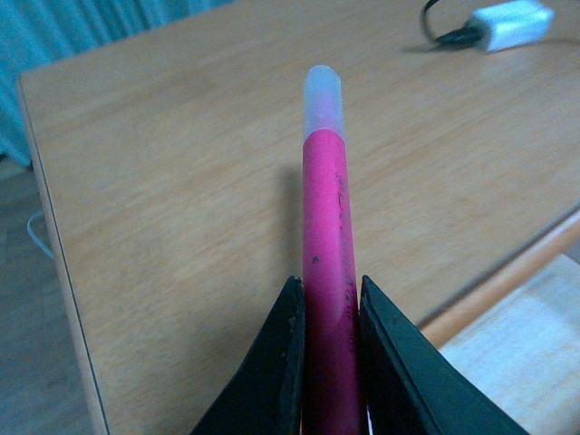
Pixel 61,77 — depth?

roughly 33.8 centimetres

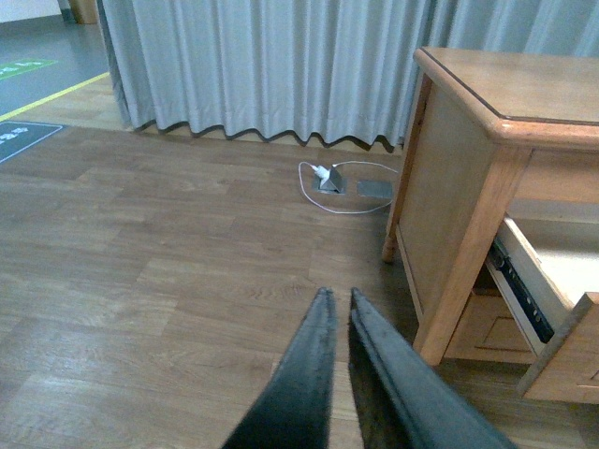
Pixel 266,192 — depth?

roughly 127.5 centimetres

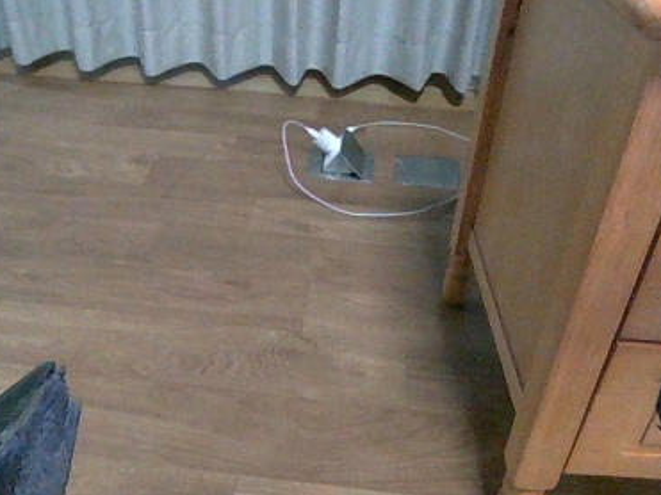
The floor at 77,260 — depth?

roughly 102.2 centimetres

